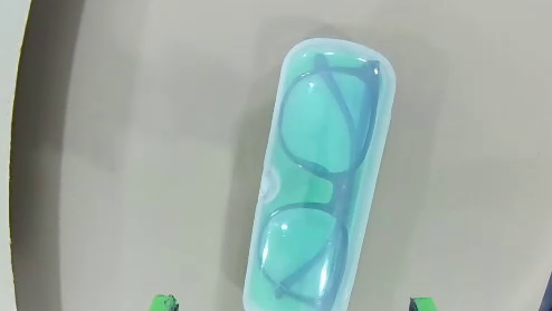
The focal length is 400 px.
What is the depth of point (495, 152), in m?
0.24
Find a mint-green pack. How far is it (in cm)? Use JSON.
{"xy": [338, 85], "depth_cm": 20.3}
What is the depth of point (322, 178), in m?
0.21
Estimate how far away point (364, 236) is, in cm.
24.7
